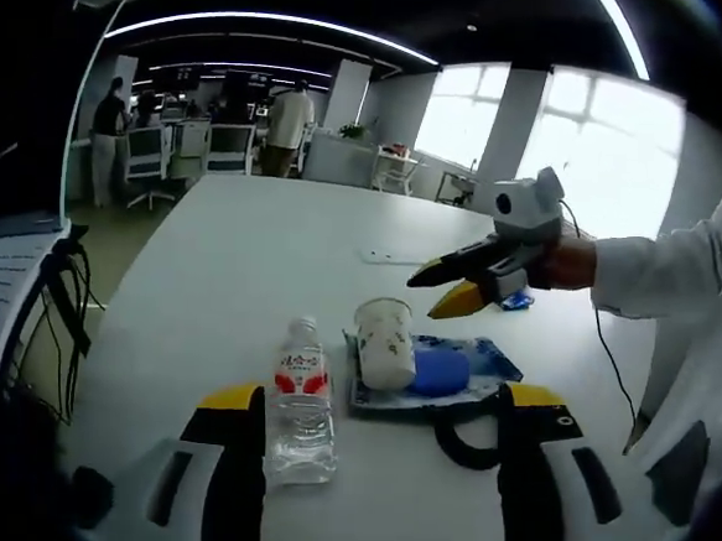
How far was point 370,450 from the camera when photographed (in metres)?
0.20

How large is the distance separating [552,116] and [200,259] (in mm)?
3272

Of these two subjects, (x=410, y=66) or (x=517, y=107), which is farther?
(x=410, y=66)

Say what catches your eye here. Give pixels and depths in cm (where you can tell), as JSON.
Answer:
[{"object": "white table", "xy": [226, 258], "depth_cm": 41.0}, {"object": "paper cup", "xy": [383, 343], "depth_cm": 24.0}, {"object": "blue packet", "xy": [453, 369], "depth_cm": 28.8}, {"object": "water bottle", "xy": [302, 401]}]

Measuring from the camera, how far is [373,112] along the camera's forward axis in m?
5.48

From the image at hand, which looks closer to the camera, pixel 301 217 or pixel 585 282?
pixel 585 282

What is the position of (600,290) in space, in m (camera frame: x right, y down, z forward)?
(0.273, 0.022, 0.205)

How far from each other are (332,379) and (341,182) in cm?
147.4

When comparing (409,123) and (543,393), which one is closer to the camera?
(543,393)

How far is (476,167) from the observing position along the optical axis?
3.05 metres

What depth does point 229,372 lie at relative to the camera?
0.24m

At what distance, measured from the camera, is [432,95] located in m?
3.86

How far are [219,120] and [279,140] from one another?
714 millimetres

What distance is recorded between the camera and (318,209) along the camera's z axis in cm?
71.5

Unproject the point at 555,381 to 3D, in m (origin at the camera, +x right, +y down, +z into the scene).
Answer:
(0.321, 0.188, 0.316)

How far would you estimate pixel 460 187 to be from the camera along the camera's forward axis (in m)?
2.93

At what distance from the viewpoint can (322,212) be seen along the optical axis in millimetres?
709

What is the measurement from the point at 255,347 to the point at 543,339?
1.665 ft
